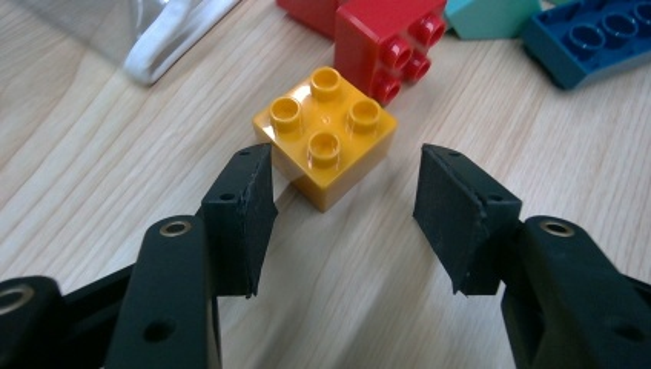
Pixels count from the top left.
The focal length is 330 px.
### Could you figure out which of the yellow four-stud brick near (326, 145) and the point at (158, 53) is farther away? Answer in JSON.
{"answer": "point at (158, 53)"}

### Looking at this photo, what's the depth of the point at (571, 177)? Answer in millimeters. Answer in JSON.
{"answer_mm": 115}

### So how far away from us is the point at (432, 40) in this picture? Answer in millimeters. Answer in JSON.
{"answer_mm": 110}

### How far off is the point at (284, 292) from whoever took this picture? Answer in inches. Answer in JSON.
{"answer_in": 3.9}

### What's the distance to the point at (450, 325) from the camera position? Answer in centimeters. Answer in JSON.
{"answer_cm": 9.5}

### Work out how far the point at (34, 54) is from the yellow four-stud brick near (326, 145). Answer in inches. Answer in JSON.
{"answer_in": 5.2}

